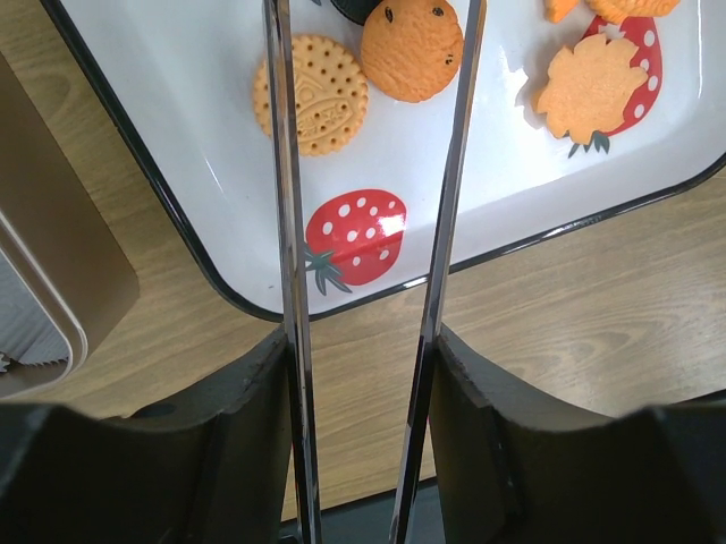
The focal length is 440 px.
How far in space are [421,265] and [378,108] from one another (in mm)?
76

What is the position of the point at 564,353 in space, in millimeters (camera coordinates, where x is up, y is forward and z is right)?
(-47, 266, 119)

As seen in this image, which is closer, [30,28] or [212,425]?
[212,425]

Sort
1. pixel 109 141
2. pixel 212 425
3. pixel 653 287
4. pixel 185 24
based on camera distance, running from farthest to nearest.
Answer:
pixel 653 287 → pixel 109 141 → pixel 185 24 → pixel 212 425

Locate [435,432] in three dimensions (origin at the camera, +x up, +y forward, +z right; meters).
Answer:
(-0.044, 0.124, 0.019)

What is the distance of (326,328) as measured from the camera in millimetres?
248

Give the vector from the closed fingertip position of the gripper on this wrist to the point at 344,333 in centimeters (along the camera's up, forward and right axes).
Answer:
(-1.5, 10.2, -1.1)

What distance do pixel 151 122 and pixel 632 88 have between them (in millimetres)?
204

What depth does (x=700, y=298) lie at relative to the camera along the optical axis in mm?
254

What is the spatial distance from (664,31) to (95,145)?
254mm

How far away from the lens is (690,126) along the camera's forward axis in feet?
0.66

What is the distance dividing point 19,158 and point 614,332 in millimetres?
308

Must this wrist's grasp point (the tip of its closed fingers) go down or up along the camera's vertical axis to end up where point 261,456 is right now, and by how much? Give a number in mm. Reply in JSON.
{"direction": "down", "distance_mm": 20}

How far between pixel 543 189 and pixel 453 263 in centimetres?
5.7

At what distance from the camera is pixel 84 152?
20.0 centimetres

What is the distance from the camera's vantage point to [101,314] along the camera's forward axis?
0.639 feet

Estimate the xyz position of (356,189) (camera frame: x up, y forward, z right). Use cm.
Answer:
(4.1, 21.1, -0.5)

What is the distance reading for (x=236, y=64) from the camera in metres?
0.18

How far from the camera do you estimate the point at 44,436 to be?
36 millimetres

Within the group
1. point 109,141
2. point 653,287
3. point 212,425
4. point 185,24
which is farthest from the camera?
point 653,287

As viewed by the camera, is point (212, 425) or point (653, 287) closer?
point (212, 425)

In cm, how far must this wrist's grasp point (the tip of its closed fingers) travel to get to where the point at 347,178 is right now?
8.7

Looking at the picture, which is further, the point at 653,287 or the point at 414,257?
the point at 653,287

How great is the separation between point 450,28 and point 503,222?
0.298 ft

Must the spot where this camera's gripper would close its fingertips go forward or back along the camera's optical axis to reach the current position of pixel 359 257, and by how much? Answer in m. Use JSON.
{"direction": "forward", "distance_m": 0.075}

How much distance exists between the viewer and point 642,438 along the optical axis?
3.5cm

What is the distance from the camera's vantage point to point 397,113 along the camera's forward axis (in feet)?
0.65
